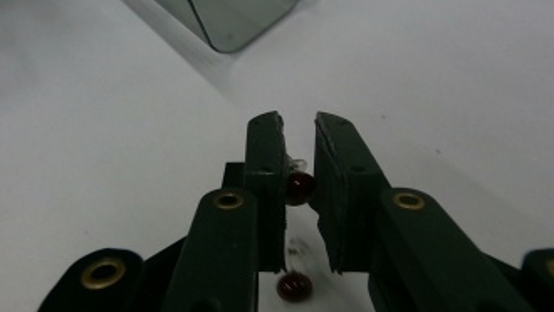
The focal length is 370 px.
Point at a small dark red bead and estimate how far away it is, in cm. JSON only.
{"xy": [294, 287], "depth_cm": 11.4}
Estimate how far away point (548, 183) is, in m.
0.121
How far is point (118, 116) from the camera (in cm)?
17.8
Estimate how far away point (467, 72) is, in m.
0.151
